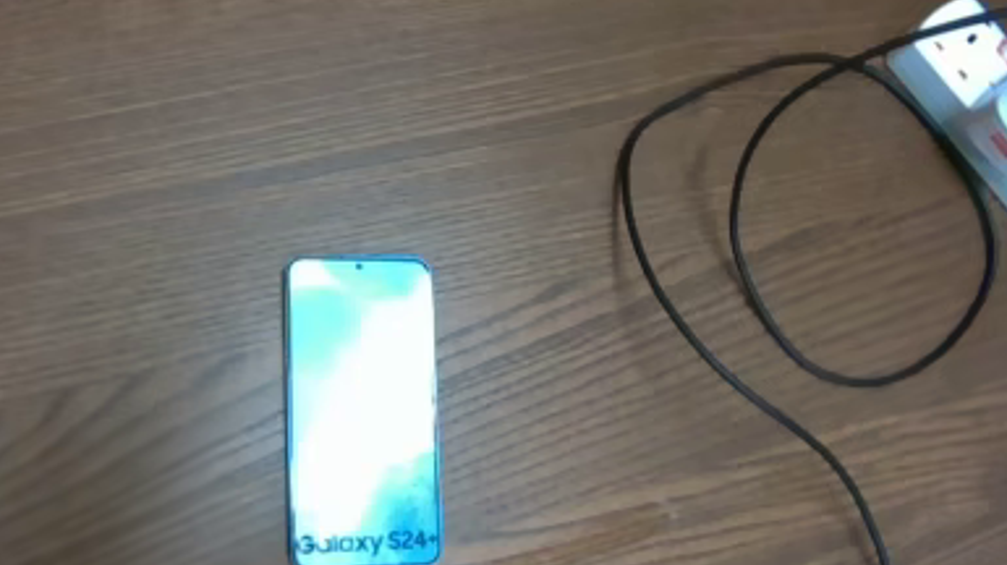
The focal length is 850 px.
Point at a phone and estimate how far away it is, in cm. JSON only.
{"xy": [364, 498], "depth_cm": 42.4}
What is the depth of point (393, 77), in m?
0.464
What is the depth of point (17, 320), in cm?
41.0
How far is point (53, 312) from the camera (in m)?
0.414
